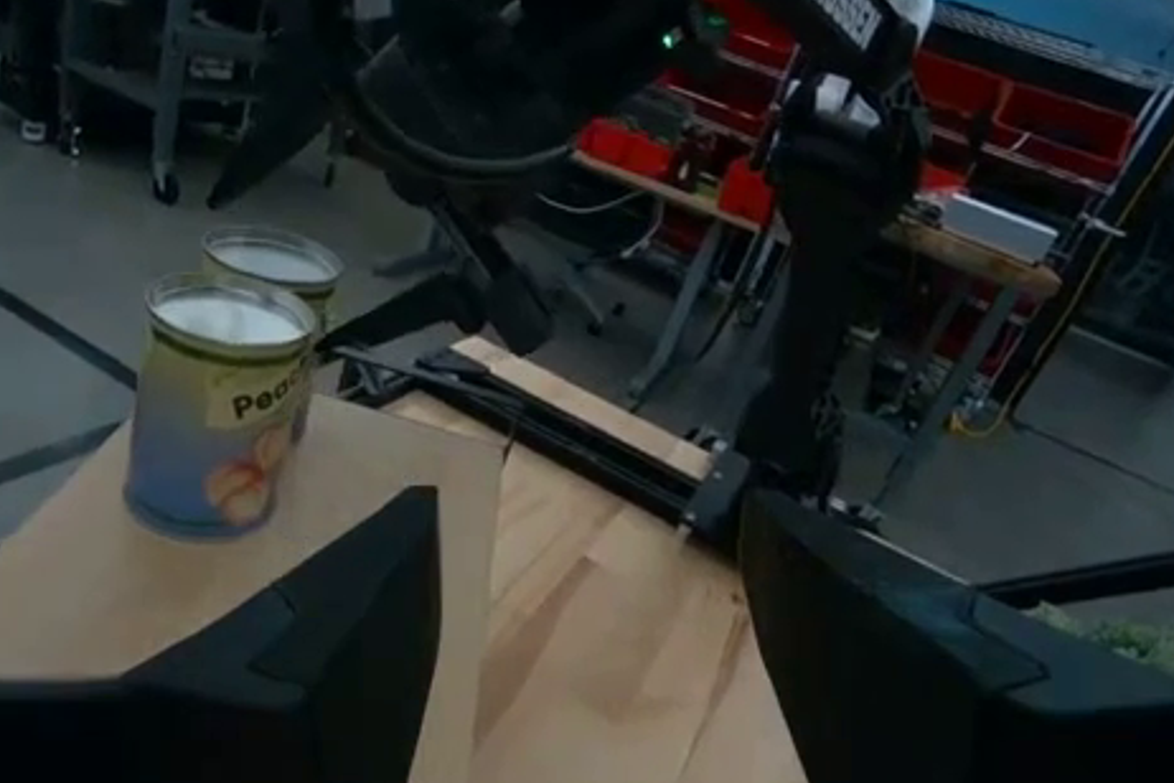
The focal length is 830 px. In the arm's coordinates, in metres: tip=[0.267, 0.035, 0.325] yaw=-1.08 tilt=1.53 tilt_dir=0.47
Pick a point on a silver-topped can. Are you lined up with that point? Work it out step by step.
Silver-topped can: at (224, 385)
Where the gripper would land if it went straight down: below the picture
Error right in the picture ≈ -0.100 m
Error up in the picture ≈ 0.201 m
Picture right, in the arm's axes = (cos(yaw), sin(yaw)) = (cos(-1.08), sin(-1.08)) = (0.471, -0.882)
Picture up, in the arm's axes = (-sin(yaw), cos(yaw)) = (0.882, 0.471)
Move = error right × picture right + error up × picture up = -0.100 × (0.471, -0.882) + 0.201 × (0.882, 0.471) = (0.130, 0.183) m
Target = tip + move = (0.267, 0.035) + (0.130, 0.183) = (0.397, 0.218) m
Distance to move = √(0.130² + 0.183²) = 0.224 m
Lined up (within 0.02 m)? 0.224 ≥ 0.02, so no
